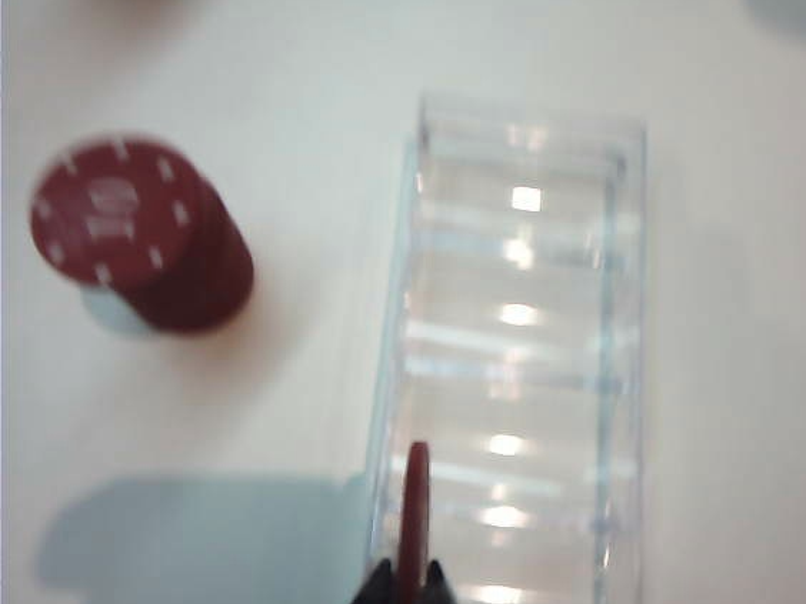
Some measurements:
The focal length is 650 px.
Q: The red chip seen at (x=129, y=222) width?
A) 3.7 centimeters
B) 9.0 centimeters
C) 5.8 centimeters
D) 2.3 centimeters
A: A)
Q: Actual length of the red chip seen at (x=129, y=222), please.
A) 50.2 centimeters
B) 6.3 centimeters
C) 12.5 centimeters
D) 25.1 centimeters
A: B)
